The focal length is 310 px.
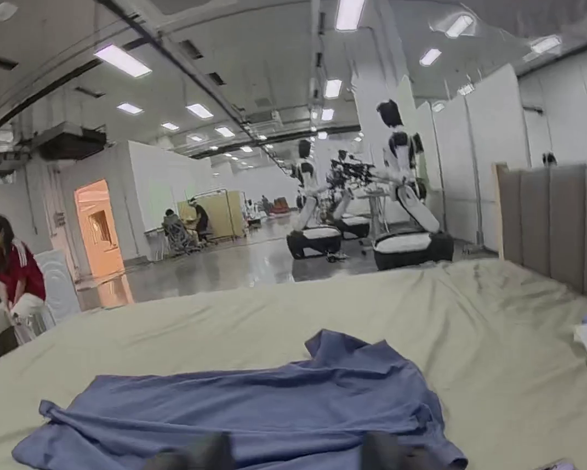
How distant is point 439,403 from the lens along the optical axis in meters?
0.34

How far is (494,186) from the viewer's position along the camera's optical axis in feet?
3.60

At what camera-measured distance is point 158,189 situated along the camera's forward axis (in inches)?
313.38

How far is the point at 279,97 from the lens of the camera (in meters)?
8.75

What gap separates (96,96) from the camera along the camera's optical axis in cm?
757.2

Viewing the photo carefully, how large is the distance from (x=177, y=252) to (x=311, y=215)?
13.963 feet

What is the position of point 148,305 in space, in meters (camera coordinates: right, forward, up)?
(-0.603, 1.176, -0.268)

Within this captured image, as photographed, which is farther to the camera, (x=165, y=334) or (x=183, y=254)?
(x=183, y=254)

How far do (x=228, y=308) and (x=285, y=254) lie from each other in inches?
156.34

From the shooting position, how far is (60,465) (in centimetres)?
27.4

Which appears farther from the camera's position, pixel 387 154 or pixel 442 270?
pixel 387 154

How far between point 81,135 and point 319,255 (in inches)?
239.51

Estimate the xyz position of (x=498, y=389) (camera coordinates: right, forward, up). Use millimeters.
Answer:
(311, 359, -212)

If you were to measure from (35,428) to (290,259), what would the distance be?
13.743ft

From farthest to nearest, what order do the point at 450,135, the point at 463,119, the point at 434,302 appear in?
the point at 450,135
the point at 463,119
the point at 434,302

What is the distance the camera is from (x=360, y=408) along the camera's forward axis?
376 millimetres

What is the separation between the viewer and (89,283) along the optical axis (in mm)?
6176

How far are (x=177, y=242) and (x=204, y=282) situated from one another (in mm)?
3391

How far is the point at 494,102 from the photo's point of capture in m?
2.46

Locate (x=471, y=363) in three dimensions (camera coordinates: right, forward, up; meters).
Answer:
(0.305, 0.440, -0.203)

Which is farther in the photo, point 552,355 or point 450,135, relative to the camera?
point 450,135

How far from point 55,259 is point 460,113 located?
4.60 meters

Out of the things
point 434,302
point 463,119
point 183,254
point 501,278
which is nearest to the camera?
point 434,302
